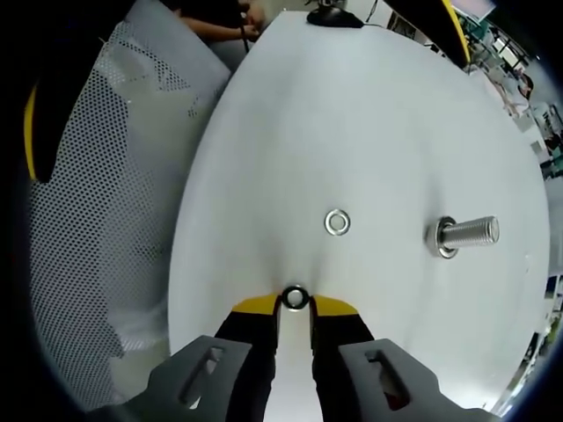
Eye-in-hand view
- distance from camera to the surface at [346, 207]: 13 centimeters
- estimated depth of the washer at [337, 221]: 13 centimeters
- camera depth of the surface at [259, 222]: 13 centimeters
